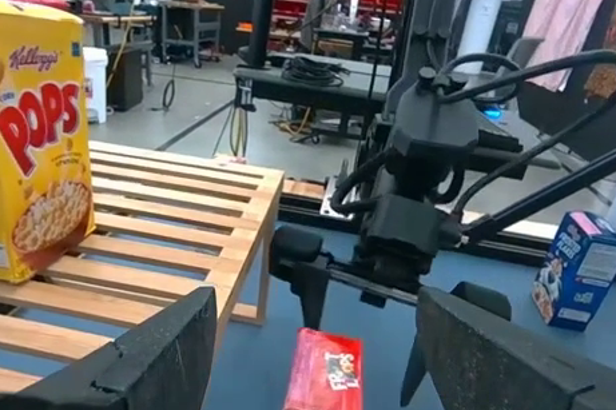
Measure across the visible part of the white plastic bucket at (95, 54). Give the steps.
Actual size ≈ 59.0 cm
Opposite edges: (95, 48), (97, 121)
Apparent size = √((97 − 95)² + (121 − 48)²) = 73 px
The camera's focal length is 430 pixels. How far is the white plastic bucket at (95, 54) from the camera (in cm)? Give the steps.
Depth = focal length × actual size / apparent size = 430 × 59.0 / 73 = 347.5 cm
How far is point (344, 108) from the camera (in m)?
1.025
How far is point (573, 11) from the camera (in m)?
4.663
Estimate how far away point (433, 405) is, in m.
0.389
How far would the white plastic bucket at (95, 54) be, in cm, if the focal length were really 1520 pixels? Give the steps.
Depth = focal length × actual size / apparent size = 1520 × 59.0 / 73 = 1228.5 cm
